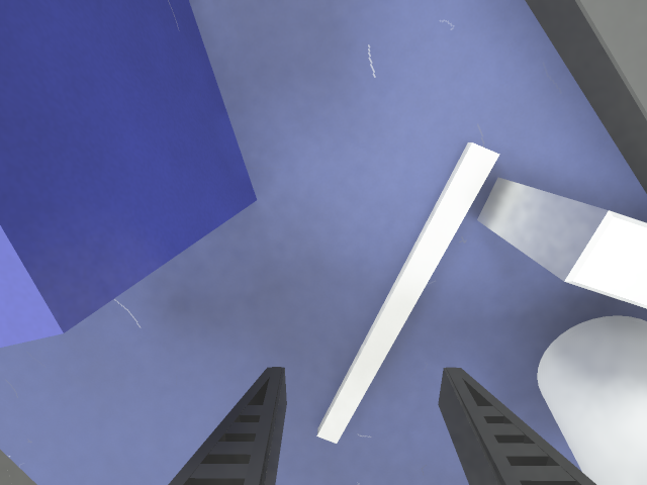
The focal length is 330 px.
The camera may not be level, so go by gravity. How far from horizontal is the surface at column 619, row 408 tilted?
83 degrees

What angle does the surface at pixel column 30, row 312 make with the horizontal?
0 degrees

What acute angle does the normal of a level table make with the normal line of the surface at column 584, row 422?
83 degrees

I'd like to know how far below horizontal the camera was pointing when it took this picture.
71 degrees

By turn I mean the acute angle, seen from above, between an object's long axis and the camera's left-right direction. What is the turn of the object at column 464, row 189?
68 degrees

